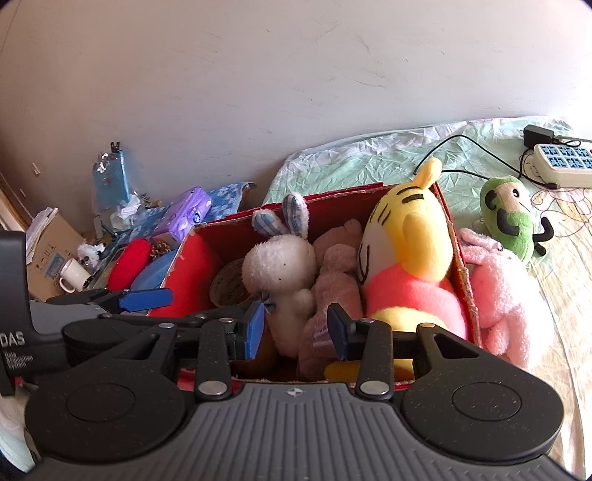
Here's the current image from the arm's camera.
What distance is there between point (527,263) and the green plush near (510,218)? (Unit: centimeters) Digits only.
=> 6.8
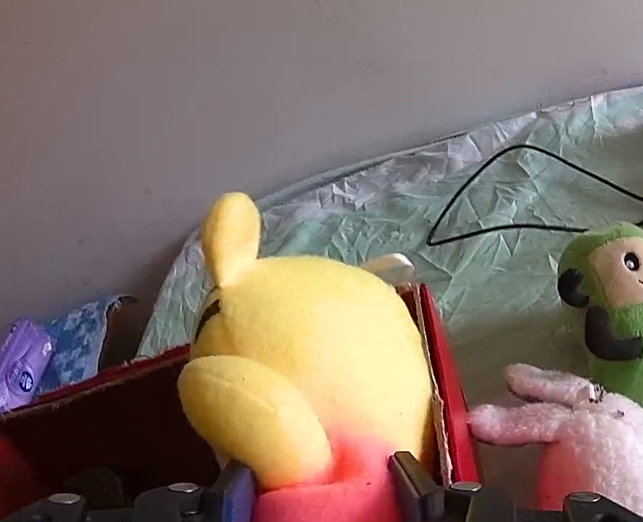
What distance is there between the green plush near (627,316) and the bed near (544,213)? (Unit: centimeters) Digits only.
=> 20.8
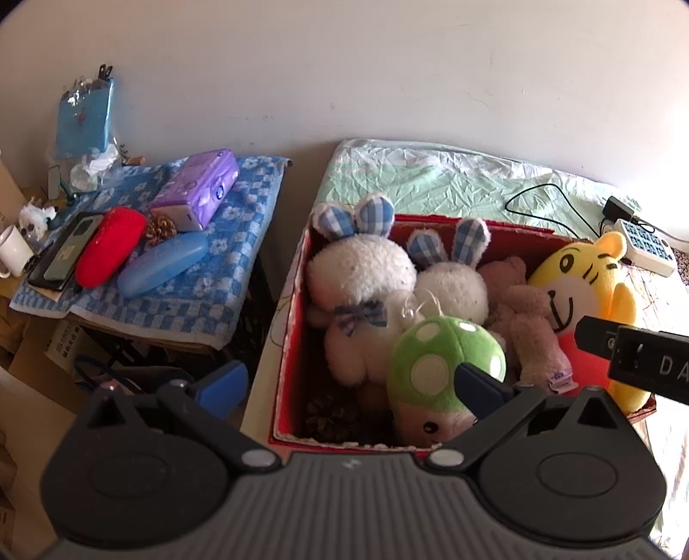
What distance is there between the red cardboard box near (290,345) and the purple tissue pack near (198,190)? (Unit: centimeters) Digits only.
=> 36.0
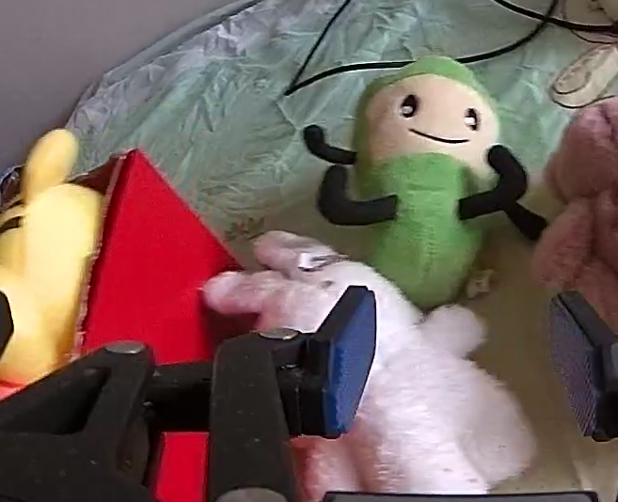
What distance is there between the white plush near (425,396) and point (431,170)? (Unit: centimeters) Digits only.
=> 10.7
